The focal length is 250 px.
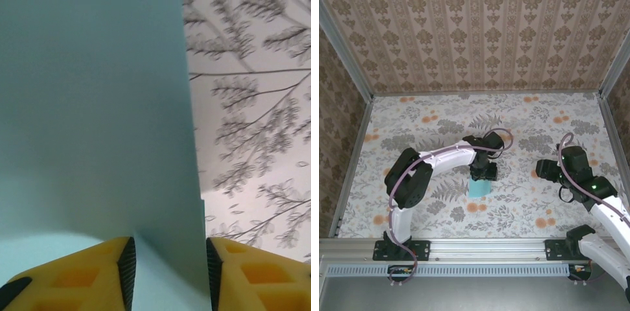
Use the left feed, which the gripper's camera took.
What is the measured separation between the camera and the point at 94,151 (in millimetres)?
97

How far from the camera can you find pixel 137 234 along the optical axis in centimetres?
11.4

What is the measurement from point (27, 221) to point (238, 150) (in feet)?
0.303

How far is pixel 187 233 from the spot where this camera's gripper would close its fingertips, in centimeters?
2.6

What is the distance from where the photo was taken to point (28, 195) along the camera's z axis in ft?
0.327

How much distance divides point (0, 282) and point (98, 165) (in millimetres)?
71

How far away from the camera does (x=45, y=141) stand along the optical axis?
9.3 cm

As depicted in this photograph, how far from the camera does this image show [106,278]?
2.49 inches

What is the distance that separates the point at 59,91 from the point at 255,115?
75mm

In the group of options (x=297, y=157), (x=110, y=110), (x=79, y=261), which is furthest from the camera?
(x=297, y=157)

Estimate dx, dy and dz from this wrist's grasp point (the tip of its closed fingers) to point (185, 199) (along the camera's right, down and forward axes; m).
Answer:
(0.008, -0.015, 0.018)

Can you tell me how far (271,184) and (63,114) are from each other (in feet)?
0.312

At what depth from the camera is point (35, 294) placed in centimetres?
5.7

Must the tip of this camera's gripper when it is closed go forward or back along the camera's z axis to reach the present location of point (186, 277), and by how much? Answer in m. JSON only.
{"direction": "forward", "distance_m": 0.034}

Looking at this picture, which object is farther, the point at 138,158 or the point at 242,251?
the point at 138,158

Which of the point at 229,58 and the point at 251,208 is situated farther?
the point at 251,208

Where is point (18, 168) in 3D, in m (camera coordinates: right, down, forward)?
(-0.051, 0.005, 0.095)

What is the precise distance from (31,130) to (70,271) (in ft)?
0.165

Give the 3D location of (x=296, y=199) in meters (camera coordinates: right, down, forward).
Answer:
(0.070, 0.022, 0.122)

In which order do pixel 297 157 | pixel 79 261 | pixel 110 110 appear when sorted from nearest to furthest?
pixel 79 261 < pixel 110 110 < pixel 297 157

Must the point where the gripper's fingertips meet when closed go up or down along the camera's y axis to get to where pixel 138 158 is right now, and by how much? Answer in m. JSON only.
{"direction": "up", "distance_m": 0.033}

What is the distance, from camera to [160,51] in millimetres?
88

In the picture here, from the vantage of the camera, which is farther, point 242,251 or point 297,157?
point 297,157

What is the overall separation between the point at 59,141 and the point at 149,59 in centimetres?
4.4

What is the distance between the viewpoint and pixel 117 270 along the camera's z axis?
6.7 cm

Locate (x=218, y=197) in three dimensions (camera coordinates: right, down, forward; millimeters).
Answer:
(29, 19, 114)

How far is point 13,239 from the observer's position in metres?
0.106
